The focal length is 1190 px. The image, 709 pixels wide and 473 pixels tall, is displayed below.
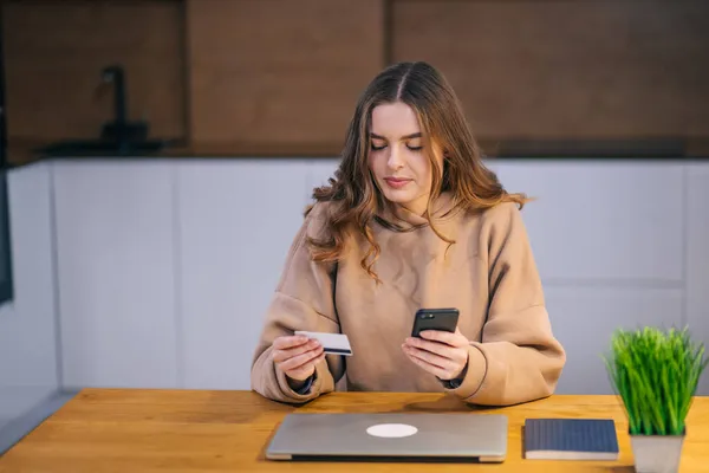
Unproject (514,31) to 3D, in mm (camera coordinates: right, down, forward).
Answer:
(640, -820, 4762)

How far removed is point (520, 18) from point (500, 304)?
103 inches

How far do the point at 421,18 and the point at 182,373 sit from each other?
171 cm

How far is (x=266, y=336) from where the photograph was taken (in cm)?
239

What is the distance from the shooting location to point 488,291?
95.9 inches

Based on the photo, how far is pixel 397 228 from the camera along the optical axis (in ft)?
8.13

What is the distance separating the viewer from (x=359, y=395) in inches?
89.4

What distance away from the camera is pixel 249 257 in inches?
164

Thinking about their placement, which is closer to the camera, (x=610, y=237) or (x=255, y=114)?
(x=610, y=237)

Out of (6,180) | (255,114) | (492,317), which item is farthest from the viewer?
(255,114)

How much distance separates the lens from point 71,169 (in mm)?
4172

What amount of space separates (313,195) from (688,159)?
1844mm

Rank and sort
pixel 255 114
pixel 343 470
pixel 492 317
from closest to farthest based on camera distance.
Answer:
pixel 343 470 → pixel 492 317 → pixel 255 114

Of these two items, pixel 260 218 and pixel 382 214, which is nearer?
pixel 382 214

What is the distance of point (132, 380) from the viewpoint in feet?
14.0

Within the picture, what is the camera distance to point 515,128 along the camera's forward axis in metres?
4.81

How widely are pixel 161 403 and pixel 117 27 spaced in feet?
9.75

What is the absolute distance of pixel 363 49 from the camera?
475cm

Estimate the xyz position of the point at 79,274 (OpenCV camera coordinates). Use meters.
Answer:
(-0.97, 0.14, 4.21)

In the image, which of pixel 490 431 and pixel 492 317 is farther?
pixel 492 317

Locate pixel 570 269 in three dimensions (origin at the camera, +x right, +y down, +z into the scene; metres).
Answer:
(0.73, 0.11, 4.02)

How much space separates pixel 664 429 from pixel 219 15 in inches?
133

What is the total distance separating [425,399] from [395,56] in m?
2.78
